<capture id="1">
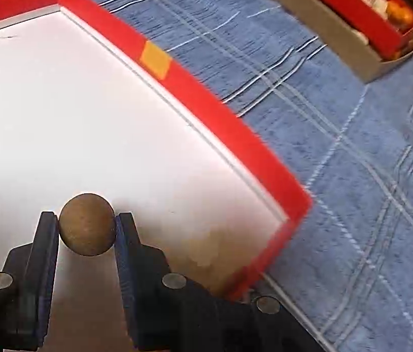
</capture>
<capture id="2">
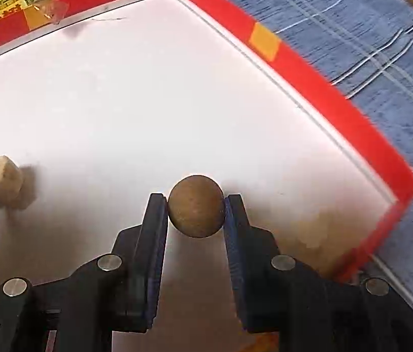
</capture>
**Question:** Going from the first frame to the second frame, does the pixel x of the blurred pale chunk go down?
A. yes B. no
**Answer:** B.

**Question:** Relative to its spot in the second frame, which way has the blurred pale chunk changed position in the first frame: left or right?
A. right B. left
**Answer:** B.

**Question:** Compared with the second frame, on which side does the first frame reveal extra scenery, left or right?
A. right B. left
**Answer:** A.

